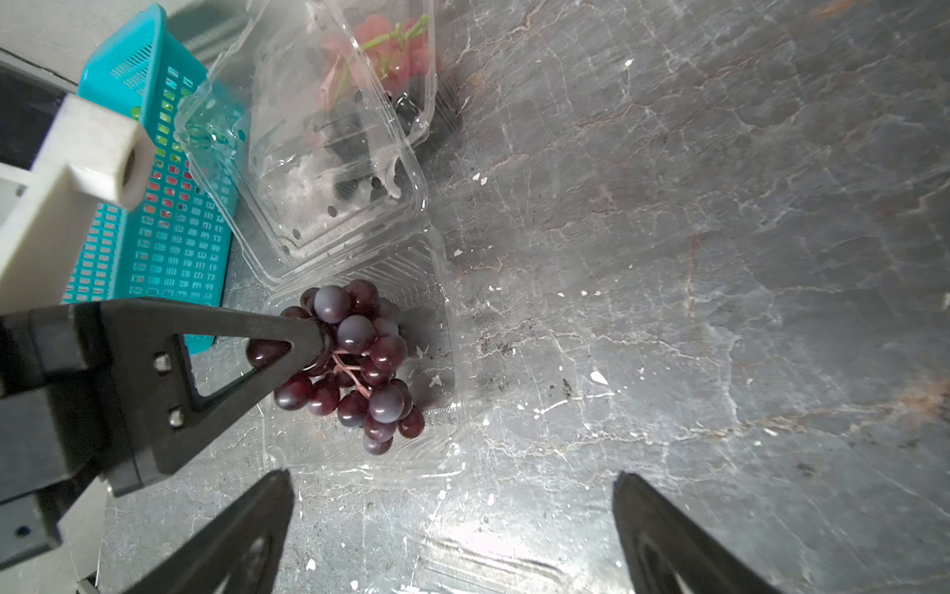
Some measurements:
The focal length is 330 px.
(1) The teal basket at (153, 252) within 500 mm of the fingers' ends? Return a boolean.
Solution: True
